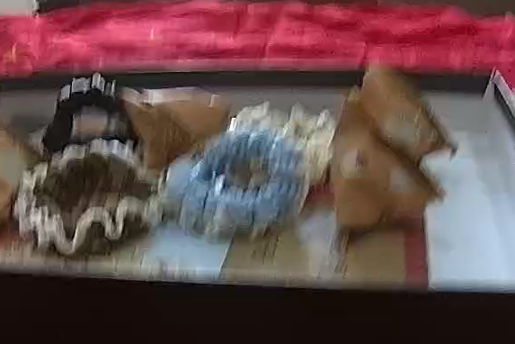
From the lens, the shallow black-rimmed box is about 18.8 centimetres away.
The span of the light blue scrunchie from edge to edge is 6.5 centimetres.
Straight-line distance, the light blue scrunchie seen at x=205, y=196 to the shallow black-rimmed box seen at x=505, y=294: 14.2 centimetres.
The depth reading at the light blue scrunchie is 28.8 centimetres.
